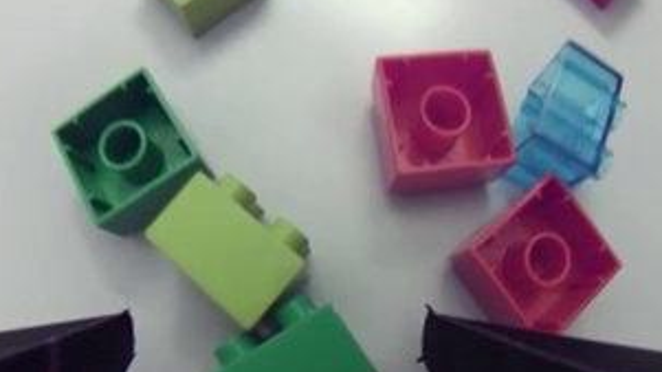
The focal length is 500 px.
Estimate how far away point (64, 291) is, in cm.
13.9
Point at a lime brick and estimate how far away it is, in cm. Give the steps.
Location: (240, 256)
Edges: (176, 194), (282, 290)
Size in the image = √((282 − 176)² + (290 − 194)²) = 143 px
Physical size ≈ 3.1 cm
Depth = focal length × physical size ÷ size in the image = 500 × 3.1 ÷ 143 = 10.8 cm
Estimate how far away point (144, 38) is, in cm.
15.5
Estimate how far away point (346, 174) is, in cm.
13.9
